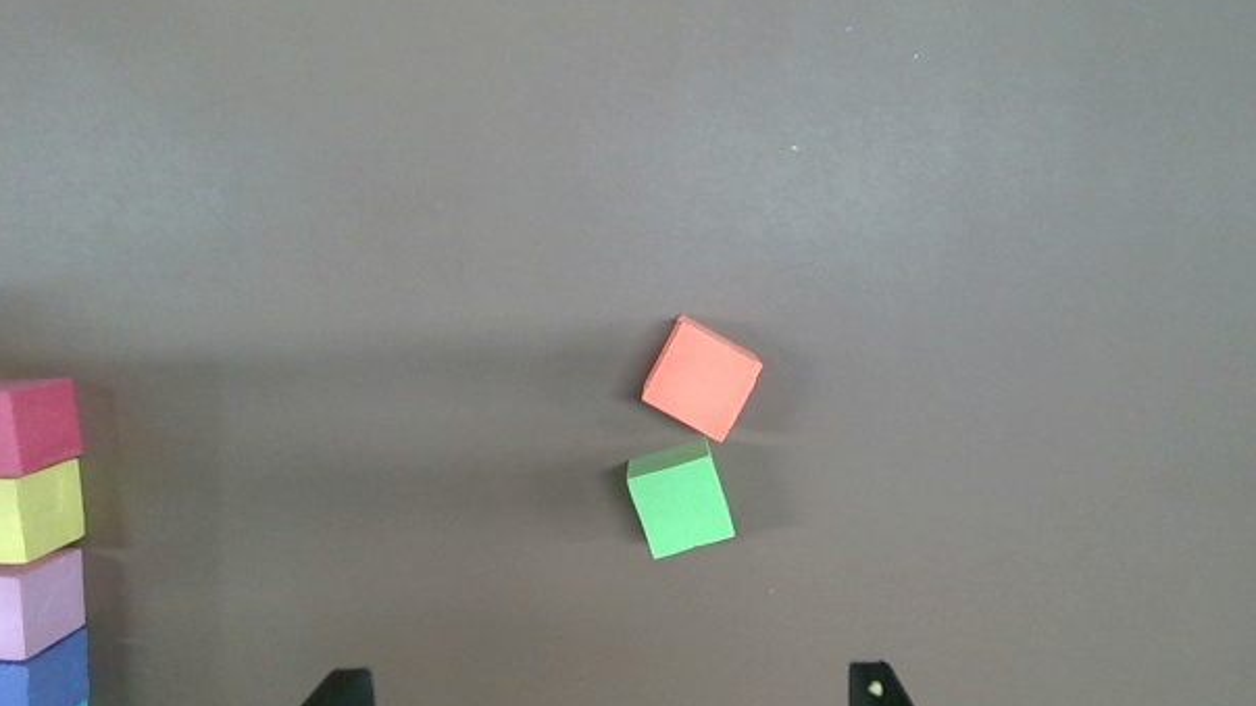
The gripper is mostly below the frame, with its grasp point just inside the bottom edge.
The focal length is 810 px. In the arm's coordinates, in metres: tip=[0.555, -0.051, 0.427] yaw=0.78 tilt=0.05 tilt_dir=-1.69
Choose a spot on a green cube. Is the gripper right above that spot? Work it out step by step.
Green cube: at (677, 494)
Spot straight below the gripper: (669, 388)
Offset right in the image ≈ 0.005 m
Offset up in the image ≈ -0.072 m
Image right, in the arm's axes = (cos(yaw), sin(yaw)) = (cos(0.78), sin(0.78)) = (0.711, 0.703)
Image up, in the arm's axes = (-sin(yaw), cos(yaw)) = (-0.703, 0.711)
Move = offset right × image right + offset up × image up = 0.005 × (0.711, 0.703) + (-0.072) × (-0.703, 0.711) = (0.054, -0.048) m
Target = tip + move = (0.555, -0.051) + (0.054, -0.048) = (0.609, -0.099) m
Distance to move = √(0.054² + (-0.048)²) = 0.072 m
Lined up (within 0.02 m)? 0.072 ≥ 0.02, so no
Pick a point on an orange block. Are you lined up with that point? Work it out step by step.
Orange block: at (700, 380)
Spot straight below the gripper: (669, 388)
Offset right in the image ≈ 0.021 m
Offset up in the image ≈ 0.006 m
Image right, in the arm's axes = (cos(yaw), sin(yaw)) = (cos(0.78), sin(0.78)) = (0.711, 0.703)
Image up, in the arm's axes = (-sin(yaw), cos(yaw)) = (-0.703, 0.711)
Move = offset right × image right + offset up × image up = 0.021 × (0.711, 0.703) + 0.006 × (-0.703, 0.711) = (0.011, 0.019) m
Target = tip + move = (0.555, -0.051) + (0.011, 0.019) = (0.566, -0.032) m
Distance to move = √(0.011² + 0.019²) = 0.022 m
Lined up (within 0.02 m)? 0.022 ≥ 0.02, so no
